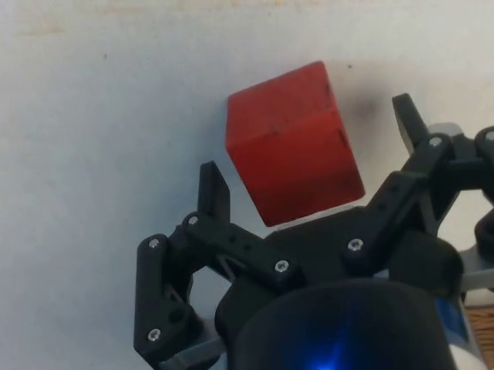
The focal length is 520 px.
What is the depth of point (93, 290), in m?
0.342
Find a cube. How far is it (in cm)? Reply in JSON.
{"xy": [294, 142], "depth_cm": 21.2}
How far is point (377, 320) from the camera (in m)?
0.112
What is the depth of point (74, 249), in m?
0.320
